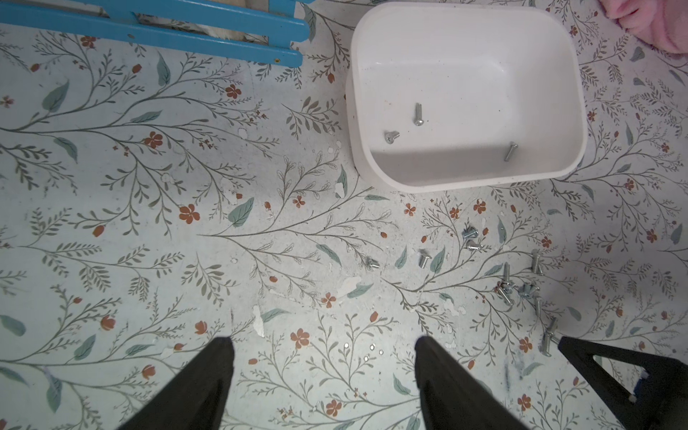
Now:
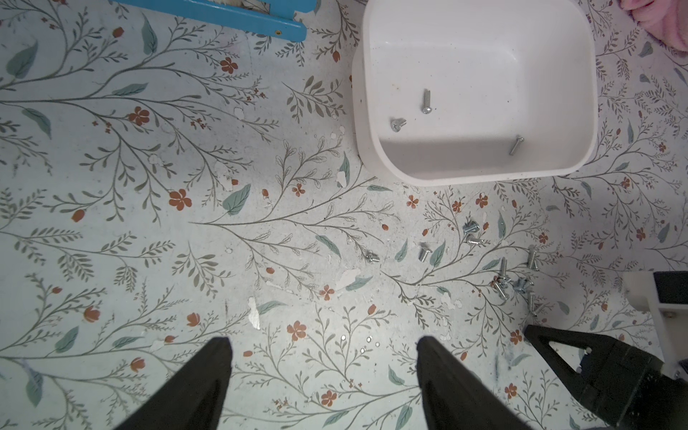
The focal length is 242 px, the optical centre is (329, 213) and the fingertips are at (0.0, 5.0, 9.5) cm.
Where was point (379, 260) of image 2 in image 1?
[379, 267]
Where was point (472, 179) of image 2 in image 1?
[465, 184]
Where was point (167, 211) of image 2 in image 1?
[177, 225]
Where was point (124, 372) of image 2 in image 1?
[136, 379]
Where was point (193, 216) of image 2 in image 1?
[201, 229]
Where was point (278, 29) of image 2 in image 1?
[276, 57]
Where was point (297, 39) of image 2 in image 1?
[295, 65]
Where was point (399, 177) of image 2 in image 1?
[391, 185]
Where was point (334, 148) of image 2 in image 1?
[332, 161]
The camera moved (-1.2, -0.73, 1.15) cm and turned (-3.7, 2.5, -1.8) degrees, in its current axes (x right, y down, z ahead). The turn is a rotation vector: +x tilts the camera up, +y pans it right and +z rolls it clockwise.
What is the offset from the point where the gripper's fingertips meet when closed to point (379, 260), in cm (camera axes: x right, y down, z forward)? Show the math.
Same point in image 1: (379, 267)
Lens distortion: small
With the camera's turn undone = (379, 267) rotated by (3.7, -2.5, 1.8) degrees = (366, 252)
Shift in x = 366 − 379 = -13 px
Pixels from centre = 366 − 329 = 37 px
Depth = (focal length × move right − pixels from centre × move ahead) / shift = (242 × (-1.2) − 37 × 1.15) / (-13) = (-290.4 − 42.55) / (-13) = -332.95 / (-13) = 25.6 cm
Right of the camera ≈ 5.3 cm
Down from the camera ≈ 4.7 cm
From the fingertips = (right, down, depth) − fingertips = (5.3, 4.7, 25.6) − (0.0, 5.0, 9.5) = (5.3, -0.3, 16.1) cm
Would closing now pinch that exact spot? no
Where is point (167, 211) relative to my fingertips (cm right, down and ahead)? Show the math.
Same point in image 1: (177, 225)
Lens distortion: small
With the camera's turn undone = (177, 225) rotated by (3.7, -2.5, 1.8) degrees = (162, 204)
Shift in y = 204 − 211 = -7 px, too small to triangulate
Depth by eye ≈ 22.1 cm
Right of the camera = (x − centre x) × depth / focal length = (167 − 329) × 22.1 / 242 = -14.8 cm
Down from the camera = (y − centre y) × depth / focal length = (211 − 213) × 22.1 / 242 = -0.2 cm
From the fingertips = (right, down, depth) − fingertips = (-14.8, -0.2, 22.1) − (0.0, 5.0, 9.5) = (-14.8, -5.2, 12.6) cm
Would closing now pinch that exact spot? no
